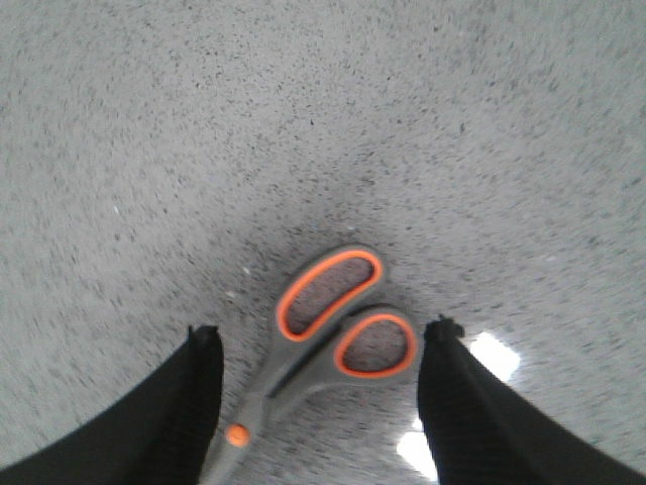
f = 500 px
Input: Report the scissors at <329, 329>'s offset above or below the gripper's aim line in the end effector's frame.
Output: Down by 78mm
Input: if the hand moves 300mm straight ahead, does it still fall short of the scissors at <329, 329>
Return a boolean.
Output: False
